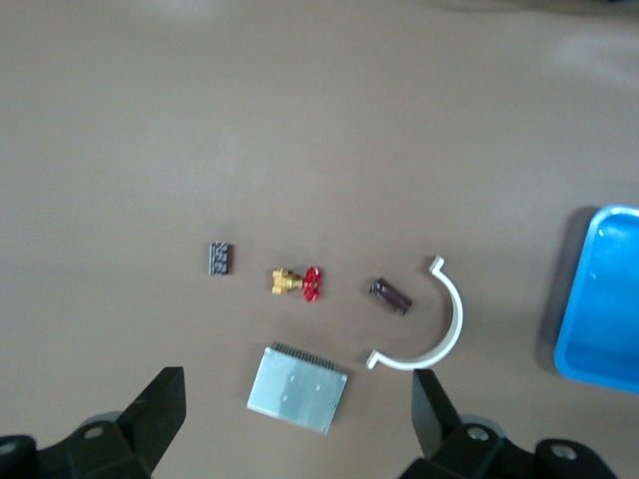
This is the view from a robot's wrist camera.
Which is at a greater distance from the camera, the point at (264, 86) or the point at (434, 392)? The point at (264, 86)
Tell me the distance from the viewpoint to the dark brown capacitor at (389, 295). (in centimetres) 58 centimeters
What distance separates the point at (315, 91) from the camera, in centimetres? 58 centimeters
